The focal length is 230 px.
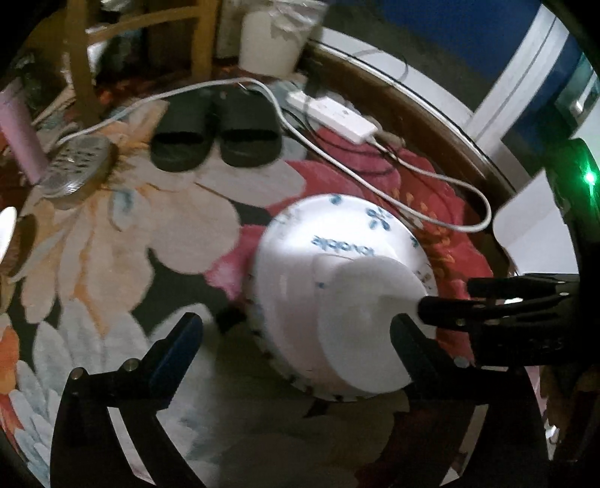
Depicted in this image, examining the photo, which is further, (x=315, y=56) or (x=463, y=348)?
(x=315, y=56)

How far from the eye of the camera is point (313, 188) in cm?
31.2

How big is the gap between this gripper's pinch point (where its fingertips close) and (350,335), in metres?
0.04

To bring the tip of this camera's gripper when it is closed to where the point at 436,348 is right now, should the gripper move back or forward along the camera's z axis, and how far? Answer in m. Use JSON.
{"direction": "back", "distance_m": 0.054}

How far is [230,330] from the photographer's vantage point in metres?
0.20

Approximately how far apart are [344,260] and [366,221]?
0.05 metres

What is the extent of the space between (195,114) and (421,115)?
47.5cm

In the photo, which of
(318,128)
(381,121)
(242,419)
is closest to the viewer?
(242,419)

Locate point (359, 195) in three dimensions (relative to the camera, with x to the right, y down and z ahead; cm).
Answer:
(8.8, -8.1, 32.7)

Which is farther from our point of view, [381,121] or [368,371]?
[381,121]

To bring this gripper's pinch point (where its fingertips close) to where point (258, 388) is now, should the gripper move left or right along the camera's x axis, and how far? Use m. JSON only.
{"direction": "left", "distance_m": 0.037}

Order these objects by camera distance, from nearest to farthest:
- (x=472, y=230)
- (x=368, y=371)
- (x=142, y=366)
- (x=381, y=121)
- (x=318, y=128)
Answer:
(x=142, y=366) → (x=368, y=371) → (x=472, y=230) → (x=318, y=128) → (x=381, y=121)

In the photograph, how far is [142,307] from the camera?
18.6 cm

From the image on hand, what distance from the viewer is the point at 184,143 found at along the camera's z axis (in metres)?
0.28

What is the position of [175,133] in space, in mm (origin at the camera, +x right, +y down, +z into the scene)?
(-171, -161, 254)

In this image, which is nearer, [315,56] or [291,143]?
[291,143]

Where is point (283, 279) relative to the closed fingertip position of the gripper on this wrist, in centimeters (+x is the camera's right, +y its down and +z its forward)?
(-1.4, -0.9, 6.9)

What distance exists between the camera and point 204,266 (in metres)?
0.23

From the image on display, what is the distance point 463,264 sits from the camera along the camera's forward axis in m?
0.32

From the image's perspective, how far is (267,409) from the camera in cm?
17.3

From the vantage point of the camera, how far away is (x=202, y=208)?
0.838ft

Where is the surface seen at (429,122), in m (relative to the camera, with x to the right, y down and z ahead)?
(0.300, -0.295, 0.414)

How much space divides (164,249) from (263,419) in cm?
19.9

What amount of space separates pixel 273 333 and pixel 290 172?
0.23 metres

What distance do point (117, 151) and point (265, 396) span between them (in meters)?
0.41

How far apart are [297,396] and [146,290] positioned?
0.598ft

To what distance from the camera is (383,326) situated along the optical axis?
15.0 centimetres
